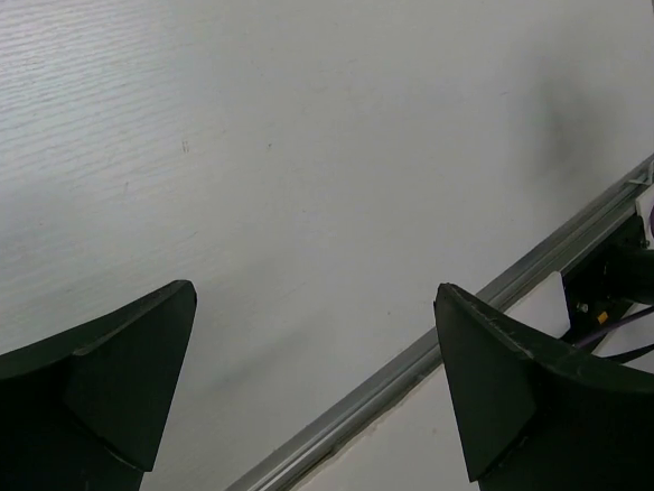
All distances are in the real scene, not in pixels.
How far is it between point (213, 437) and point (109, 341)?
20.1cm

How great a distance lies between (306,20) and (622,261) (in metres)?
0.43

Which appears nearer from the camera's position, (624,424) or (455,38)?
(624,424)

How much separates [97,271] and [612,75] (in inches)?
22.71

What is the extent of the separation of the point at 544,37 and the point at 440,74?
162 mm

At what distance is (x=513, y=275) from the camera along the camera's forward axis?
16.96 inches

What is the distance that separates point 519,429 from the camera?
0.08m

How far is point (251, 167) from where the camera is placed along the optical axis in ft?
0.89

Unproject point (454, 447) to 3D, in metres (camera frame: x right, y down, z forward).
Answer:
(0.112, 0.179, 0.386)

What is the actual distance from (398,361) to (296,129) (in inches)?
7.73

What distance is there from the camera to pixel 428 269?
0.36 meters

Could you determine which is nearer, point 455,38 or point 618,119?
point 455,38

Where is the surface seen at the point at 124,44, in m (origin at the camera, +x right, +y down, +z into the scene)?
(-0.106, -0.105, 0.228)

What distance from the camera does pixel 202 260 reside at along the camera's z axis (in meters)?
0.26

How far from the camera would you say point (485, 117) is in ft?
1.28

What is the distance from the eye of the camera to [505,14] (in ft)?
1.31

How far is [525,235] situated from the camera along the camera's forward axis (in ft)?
1.43

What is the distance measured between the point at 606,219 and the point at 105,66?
54.6 centimetres

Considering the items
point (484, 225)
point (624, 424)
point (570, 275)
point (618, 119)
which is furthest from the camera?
point (618, 119)

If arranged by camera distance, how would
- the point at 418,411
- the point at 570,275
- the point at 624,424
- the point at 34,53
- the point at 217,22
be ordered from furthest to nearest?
1. the point at 570,275
2. the point at 418,411
3. the point at 217,22
4. the point at 34,53
5. the point at 624,424

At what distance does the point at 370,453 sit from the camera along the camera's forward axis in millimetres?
333

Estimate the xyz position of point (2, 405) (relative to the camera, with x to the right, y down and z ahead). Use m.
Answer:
(-0.048, 0.024, 0.065)
